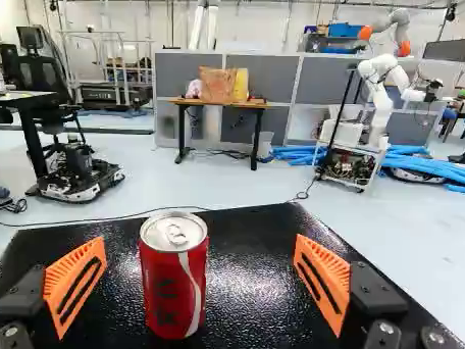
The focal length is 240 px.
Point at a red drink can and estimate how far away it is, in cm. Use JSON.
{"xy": [172, 283], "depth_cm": 18.8}
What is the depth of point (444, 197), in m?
2.313
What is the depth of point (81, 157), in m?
2.020
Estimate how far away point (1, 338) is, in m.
0.100
